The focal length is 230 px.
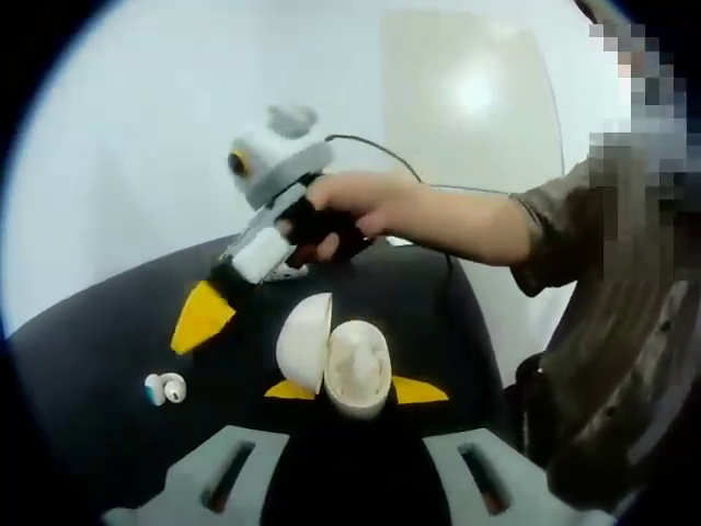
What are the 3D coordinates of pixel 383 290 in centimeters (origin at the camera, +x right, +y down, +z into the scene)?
(2.9, 2.3, 26.0)

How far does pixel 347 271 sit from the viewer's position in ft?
1.074

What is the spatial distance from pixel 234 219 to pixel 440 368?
82.0 centimetres

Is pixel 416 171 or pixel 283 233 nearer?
pixel 283 233

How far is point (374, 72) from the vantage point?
54.1 cm

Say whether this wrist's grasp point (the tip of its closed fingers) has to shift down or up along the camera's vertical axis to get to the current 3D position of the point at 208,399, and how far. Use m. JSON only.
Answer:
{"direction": "down", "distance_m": 0.026}

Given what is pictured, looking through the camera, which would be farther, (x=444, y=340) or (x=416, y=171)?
(x=416, y=171)

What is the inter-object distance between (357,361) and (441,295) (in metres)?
0.184

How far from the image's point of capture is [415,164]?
24.18 inches

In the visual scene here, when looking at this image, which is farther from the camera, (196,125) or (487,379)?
(196,125)

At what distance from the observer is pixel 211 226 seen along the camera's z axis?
25.16 inches

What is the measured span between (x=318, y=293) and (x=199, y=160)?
63.2 cm

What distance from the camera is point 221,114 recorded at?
0.546 metres

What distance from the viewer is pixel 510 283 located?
2.019 ft

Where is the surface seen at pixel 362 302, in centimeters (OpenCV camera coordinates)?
(0.4, 3.3, 23.1)

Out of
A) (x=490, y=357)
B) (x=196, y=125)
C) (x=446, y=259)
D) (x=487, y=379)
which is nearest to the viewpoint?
(x=487, y=379)

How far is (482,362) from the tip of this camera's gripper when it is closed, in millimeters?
91

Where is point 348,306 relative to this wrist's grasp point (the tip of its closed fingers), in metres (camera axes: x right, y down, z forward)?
(-0.006, -0.015, 0.101)

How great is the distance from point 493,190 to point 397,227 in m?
0.553

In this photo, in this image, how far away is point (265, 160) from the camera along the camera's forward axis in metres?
0.138

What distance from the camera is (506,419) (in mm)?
89

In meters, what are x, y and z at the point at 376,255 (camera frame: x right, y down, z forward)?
(0.033, -0.025, 0.412)

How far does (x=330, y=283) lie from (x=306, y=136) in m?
0.179

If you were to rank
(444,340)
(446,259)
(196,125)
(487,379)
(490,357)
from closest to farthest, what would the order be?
(487,379) → (490,357) → (444,340) → (446,259) → (196,125)

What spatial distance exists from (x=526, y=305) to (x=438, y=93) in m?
0.725

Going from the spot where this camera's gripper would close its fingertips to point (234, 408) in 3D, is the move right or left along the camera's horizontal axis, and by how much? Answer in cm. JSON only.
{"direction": "left", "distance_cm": 6.5}

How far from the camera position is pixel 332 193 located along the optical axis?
16.6cm
